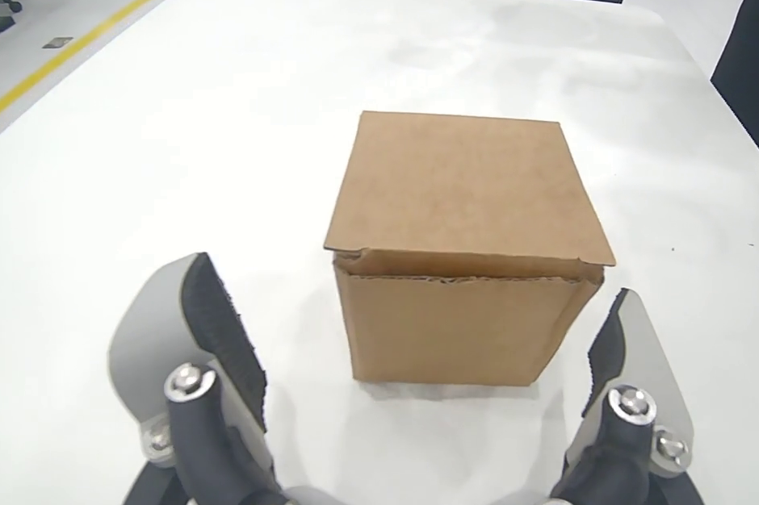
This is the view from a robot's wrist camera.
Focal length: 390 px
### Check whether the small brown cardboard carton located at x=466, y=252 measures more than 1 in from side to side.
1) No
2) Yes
2

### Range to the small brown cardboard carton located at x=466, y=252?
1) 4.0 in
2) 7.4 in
1

